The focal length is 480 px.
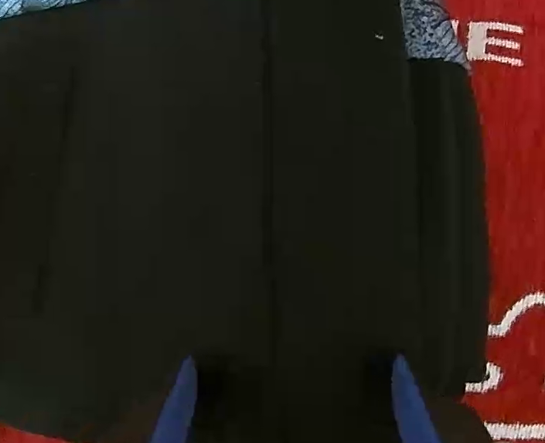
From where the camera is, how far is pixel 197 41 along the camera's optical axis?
0.478ft

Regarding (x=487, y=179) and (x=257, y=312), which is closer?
(x=257, y=312)

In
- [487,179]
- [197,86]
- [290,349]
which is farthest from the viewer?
[487,179]

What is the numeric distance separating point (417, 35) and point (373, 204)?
3.02 inches

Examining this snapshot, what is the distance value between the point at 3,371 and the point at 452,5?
9.85 inches

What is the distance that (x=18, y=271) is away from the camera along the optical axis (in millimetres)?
143

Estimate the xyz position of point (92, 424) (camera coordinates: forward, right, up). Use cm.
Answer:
(12.8, -5.5, -6.1)

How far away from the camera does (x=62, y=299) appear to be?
136 mm

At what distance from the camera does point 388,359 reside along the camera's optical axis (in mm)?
115

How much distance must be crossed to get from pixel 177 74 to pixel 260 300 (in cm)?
7.5

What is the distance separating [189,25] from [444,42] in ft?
0.299

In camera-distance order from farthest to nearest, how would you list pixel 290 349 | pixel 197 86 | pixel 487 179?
pixel 487 179
pixel 197 86
pixel 290 349

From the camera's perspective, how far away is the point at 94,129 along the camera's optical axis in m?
0.147

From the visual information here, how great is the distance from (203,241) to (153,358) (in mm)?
36

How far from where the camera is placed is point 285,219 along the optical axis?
127mm

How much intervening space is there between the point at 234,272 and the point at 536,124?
0.489ft

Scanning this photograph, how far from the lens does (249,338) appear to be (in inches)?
4.77

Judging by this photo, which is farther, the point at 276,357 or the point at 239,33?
the point at 239,33

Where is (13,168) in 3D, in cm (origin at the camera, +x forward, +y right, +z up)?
(15.3, -9.3, 2.0)

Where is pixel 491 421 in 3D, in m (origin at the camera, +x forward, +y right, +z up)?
(0.155, 0.082, -0.075)

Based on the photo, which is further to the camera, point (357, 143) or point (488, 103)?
point (488, 103)

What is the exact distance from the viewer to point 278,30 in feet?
0.455

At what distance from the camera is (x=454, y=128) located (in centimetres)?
15.3
